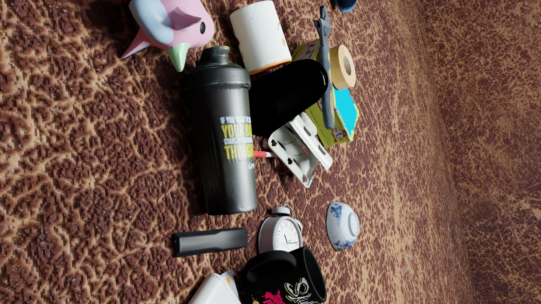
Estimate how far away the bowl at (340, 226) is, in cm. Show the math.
Edges: (340, 202), (340, 251)
Physical size across the view ≈ 11.2 cm
Size in the image = 251 − 202 = 49 px
Focal length ≈ 390 px
Distance = focal length × physical size / size in the image = 390 × 11.2 / 49 = 89.1 cm
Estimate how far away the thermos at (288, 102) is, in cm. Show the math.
Edges: (251, 120), (324, 68)
Physical size across the view ≈ 15.6 cm
Size in the image = √((324 − 251)² + (120 − 68)²) = 90 px
Distance = focal length × physical size / size in the image = 390 × 15.6 / 90 = 67.6 cm
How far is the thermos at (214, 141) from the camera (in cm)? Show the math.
Edges: (210, 47), (238, 212)
Physical size across the view ≈ 23.5 cm
Size in the image = √((238 − 210)² + (212 − 47)²) = 167 px
Distance = focal length × physical size / size in the image = 390 × 23.5 / 167 = 54.9 cm
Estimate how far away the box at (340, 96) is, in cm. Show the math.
Edges: (316, 39), (343, 142)
Physical size across the view ≈ 24.2 cm
Size in the image = √((343 − 316)² + (142 − 39)²) = 106 px
Distance = focal length × physical size / size in the image = 390 × 24.2 / 106 = 89.0 cm
